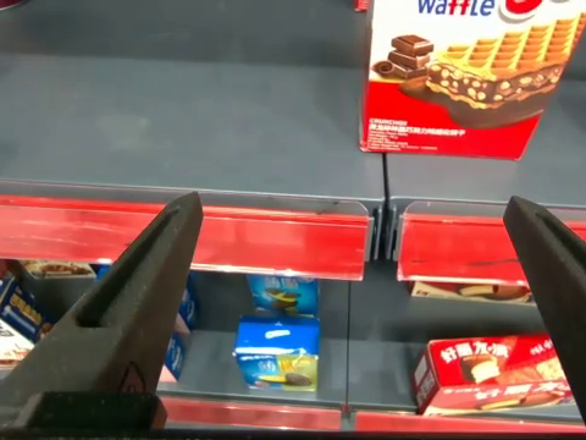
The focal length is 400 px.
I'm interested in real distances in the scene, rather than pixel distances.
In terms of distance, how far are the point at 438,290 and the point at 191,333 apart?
14.80 inches

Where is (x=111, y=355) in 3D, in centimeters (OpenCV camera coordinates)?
(-3.2, 2.4, 7.3)

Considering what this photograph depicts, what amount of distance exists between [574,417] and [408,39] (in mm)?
549

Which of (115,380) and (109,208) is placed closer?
(115,380)

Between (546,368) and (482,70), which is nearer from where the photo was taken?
(482,70)

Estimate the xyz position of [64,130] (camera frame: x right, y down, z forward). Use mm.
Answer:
(-151, -60, 277)

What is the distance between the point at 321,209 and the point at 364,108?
62mm

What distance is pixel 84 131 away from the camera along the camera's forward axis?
0.903ft

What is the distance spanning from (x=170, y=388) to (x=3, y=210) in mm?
384

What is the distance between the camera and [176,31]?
14.09 inches

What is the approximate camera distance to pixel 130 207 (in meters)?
0.231

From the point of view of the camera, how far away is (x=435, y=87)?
204mm

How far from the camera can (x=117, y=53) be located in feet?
1.109

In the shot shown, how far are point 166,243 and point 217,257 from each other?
13.9 cm

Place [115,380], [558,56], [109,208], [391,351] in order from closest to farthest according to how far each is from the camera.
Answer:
[115,380], [558,56], [109,208], [391,351]

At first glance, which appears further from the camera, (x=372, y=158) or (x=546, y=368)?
(x=546, y=368)

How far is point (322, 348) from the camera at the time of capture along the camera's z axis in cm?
58.2

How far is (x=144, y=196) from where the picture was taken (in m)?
0.236

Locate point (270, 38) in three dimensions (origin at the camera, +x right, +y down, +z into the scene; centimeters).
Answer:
(-1.9, -15.5, 34.2)

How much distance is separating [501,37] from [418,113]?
0.054 m

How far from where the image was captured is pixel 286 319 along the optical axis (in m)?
0.475

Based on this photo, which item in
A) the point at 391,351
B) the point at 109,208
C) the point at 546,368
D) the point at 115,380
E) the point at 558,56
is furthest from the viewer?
the point at 391,351

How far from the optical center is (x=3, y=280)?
19.98 inches
